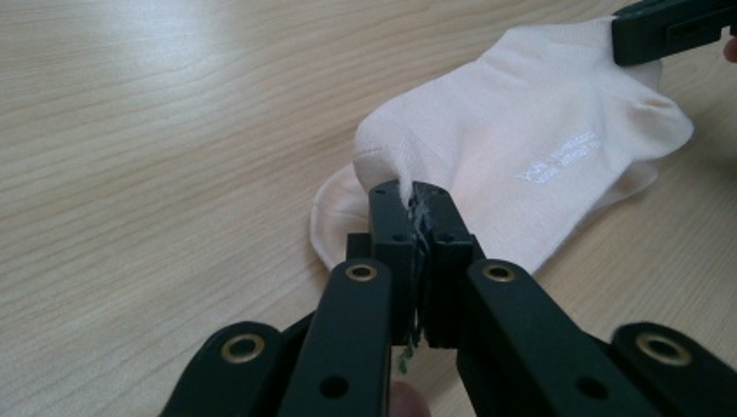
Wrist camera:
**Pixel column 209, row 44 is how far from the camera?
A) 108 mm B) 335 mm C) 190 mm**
C) 190 mm

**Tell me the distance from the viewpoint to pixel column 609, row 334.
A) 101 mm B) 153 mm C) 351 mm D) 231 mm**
B) 153 mm

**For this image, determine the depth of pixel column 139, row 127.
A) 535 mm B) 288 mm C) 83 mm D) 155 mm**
D) 155 mm

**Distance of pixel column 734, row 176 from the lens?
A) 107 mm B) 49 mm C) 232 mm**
C) 232 mm

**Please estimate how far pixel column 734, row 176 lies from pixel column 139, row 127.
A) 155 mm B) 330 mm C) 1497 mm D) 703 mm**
B) 330 mm

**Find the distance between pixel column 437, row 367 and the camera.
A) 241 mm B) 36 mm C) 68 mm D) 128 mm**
D) 128 mm

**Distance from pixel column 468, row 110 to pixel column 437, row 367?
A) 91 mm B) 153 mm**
A) 91 mm

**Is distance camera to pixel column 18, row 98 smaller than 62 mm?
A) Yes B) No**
B) No

